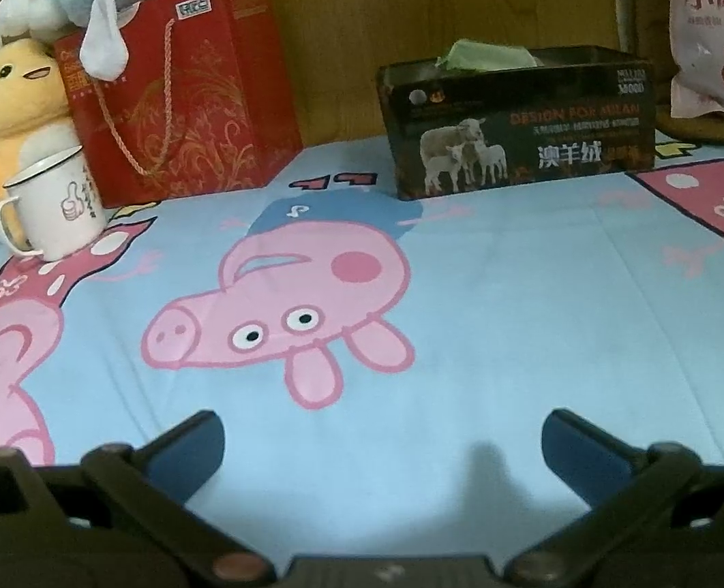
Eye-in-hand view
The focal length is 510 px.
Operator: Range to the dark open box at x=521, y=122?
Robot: 31.9 centimetres
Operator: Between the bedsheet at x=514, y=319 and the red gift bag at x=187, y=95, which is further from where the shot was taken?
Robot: The red gift bag
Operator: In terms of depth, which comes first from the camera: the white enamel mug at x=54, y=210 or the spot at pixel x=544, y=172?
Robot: The spot at pixel x=544, y=172
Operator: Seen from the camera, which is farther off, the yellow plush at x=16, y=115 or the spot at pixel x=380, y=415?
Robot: The yellow plush at x=16, y=115
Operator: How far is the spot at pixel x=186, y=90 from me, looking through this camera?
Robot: 40.4 centimetres
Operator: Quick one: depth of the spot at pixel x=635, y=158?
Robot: 32.9 centimetres
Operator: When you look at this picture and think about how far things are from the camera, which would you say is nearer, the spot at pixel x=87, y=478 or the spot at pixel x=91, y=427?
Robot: The spot at pixel x=87, y=478
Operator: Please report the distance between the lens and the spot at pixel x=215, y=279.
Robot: 31.5 centimetres
